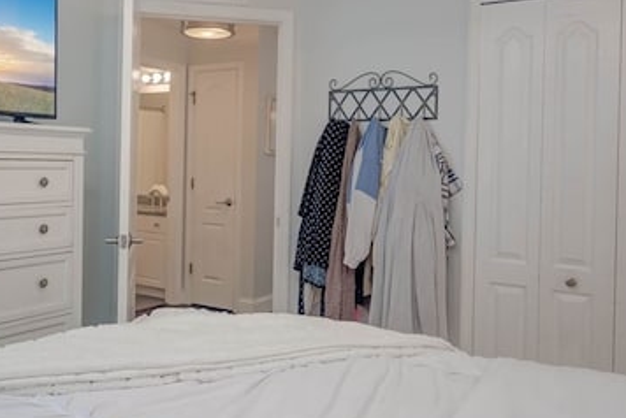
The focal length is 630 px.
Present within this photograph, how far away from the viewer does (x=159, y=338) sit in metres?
1.68

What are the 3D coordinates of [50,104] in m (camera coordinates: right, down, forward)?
(-1.19, -0.47, 2.75)

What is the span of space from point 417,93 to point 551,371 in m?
1.96

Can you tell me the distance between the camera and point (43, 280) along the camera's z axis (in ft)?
8.23

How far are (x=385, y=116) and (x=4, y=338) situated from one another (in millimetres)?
2052

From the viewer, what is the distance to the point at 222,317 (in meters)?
1.93

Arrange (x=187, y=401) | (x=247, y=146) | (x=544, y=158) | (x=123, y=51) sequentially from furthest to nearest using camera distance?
(x=247, y=146), (x=544, y=158), (x=123, y=51), (x=187, y=401)

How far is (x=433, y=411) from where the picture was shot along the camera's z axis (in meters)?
1.33

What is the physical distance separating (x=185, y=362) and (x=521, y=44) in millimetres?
2211

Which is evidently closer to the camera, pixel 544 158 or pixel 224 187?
pixel 544 158

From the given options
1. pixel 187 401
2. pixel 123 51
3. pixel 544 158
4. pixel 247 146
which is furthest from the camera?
pixel 247 146

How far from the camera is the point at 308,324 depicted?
1.89m

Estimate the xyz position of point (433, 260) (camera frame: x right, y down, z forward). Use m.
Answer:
(0.57, 0.24, 3.07)

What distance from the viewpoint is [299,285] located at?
3.54 metres

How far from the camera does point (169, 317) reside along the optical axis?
1.93 meters

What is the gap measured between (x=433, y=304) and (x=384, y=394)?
1.70 meters

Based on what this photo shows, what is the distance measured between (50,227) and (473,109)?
6.51 feet

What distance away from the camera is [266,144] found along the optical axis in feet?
15.8

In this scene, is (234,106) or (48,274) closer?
(48,274)

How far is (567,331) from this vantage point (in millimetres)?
2890

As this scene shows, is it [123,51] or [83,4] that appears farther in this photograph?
[83,4]

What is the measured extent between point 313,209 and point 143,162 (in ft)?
10.1

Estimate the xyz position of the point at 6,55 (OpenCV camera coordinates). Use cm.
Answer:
(-129, -65, 254)
